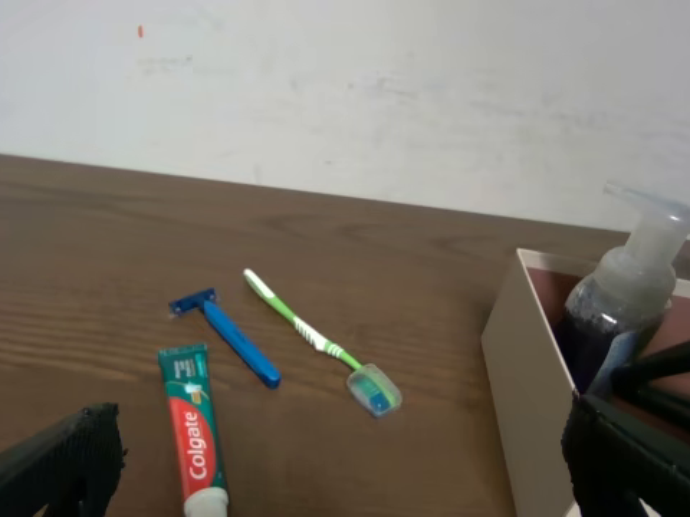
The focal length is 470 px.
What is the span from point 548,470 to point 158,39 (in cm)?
55.3

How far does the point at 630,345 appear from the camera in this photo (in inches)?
11.19

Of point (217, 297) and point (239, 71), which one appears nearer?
point (217, 297)

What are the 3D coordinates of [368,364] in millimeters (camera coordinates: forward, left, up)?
(337, -17, -76)

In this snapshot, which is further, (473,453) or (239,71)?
(239,71)

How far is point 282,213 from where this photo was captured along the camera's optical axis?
554 mm

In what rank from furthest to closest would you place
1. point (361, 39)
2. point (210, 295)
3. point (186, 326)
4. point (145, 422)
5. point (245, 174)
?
point (245, 174) → point (361, 39) → point (210, 295) → point (186, 326) → point (145, 422)

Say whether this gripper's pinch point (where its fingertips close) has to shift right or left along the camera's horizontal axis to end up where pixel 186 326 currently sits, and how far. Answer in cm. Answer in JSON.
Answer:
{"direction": "left", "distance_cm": 12.1}

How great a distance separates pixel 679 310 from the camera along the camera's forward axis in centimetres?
36.5

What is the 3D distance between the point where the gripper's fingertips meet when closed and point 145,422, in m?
0.23

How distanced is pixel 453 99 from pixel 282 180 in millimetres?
235

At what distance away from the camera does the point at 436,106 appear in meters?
0.57

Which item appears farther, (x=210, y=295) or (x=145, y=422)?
(x=210, y=295)

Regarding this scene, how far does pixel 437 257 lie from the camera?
0.52 meters

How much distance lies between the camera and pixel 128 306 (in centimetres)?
36.9

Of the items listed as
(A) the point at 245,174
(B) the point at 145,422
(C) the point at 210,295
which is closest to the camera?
(B) the point at 145,422

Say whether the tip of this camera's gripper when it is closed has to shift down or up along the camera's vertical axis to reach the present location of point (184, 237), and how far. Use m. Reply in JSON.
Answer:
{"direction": "up", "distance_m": 0.055}

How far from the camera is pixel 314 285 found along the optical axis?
437 millimetres

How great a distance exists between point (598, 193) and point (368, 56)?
364 mm

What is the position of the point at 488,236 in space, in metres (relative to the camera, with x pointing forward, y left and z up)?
(0.592, -0.179, 0.028)

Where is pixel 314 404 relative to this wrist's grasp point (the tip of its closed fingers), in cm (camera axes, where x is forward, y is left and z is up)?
(22.1, 1.8, -6.5)

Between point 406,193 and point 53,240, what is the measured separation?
0.41 meters

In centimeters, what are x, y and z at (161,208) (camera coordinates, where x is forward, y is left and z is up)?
(51.7, 20.5, 5.5)

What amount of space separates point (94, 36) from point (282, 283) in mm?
364

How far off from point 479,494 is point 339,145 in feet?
1.41

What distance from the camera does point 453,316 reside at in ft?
1.41

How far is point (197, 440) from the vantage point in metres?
0.26
